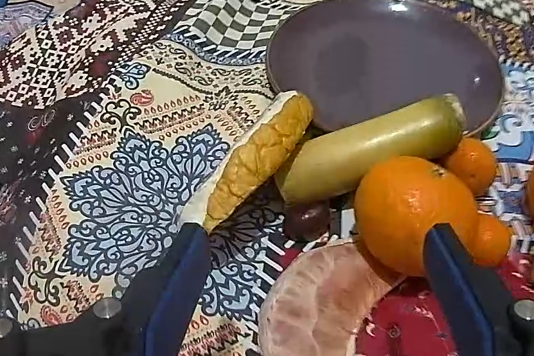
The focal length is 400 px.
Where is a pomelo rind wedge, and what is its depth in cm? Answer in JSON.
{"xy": [257, 166], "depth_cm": 18.8}
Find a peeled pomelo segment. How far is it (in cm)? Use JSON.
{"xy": [316, 326], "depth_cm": 15.4}
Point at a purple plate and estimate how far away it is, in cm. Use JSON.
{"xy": [384, 61], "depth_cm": 33.3}
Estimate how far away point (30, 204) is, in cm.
18.3
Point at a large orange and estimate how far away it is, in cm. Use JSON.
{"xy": [414, 211], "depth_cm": 16.6}
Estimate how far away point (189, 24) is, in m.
0.323
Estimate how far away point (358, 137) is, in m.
0.218
